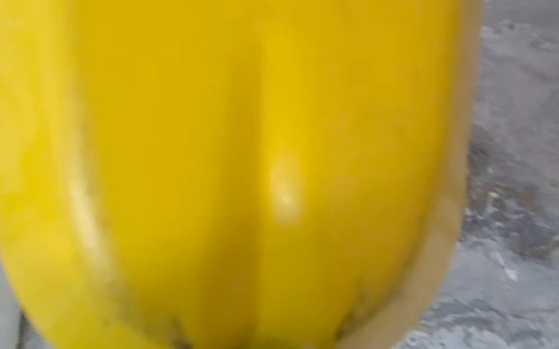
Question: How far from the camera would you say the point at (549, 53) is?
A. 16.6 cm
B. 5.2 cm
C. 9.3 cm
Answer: A

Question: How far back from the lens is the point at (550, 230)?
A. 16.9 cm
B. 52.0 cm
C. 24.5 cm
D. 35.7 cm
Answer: A

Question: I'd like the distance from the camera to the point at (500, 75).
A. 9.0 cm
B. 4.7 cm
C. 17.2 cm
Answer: C

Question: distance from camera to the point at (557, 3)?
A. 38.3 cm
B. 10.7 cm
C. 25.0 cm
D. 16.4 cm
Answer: D

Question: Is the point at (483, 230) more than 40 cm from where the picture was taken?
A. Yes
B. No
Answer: B

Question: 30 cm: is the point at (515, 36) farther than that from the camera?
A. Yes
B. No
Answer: B

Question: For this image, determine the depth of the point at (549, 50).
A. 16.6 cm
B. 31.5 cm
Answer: A

